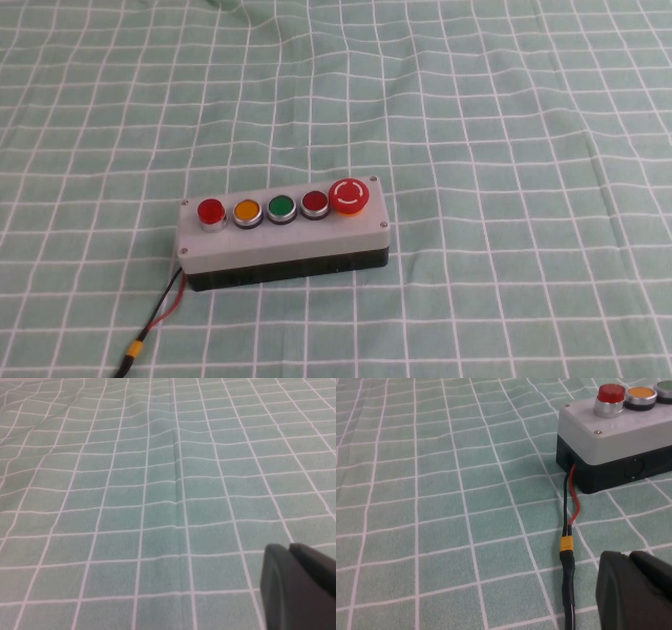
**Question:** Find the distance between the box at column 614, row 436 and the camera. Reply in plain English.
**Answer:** It's roughly 289 mm from the lens.

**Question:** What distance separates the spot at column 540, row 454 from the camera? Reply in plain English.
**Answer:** 380 mm, roughly.

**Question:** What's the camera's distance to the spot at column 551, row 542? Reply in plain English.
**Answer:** 281 mm, roughly.

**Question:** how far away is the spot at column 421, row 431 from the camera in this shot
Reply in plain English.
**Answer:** Roughly 446 mm.

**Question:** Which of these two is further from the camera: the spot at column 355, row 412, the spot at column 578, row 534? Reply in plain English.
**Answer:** Probably the spot at column 355, row 412.

